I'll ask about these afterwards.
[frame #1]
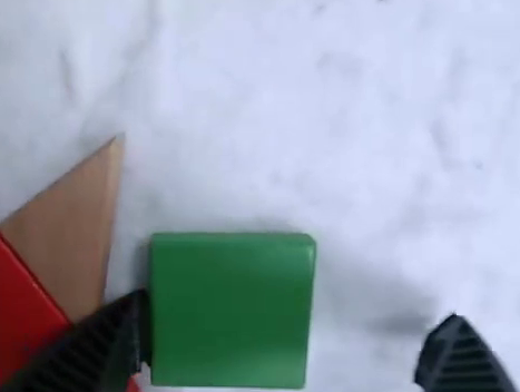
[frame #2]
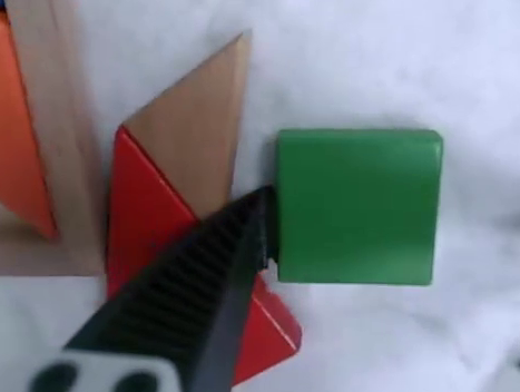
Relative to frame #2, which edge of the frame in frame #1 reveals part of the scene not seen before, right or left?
right
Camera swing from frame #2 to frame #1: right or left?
right
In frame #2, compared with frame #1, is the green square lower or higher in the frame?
higher
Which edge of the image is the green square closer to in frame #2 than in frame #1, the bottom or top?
top
